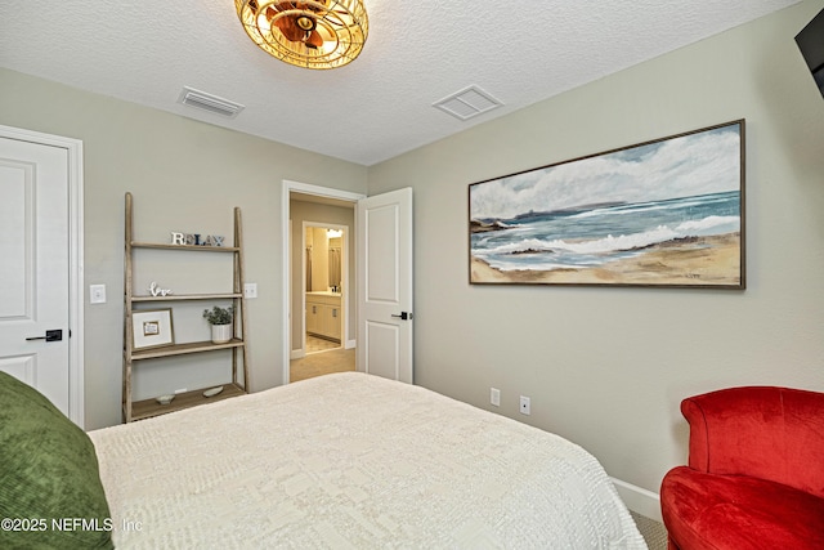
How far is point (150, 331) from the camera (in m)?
2.520
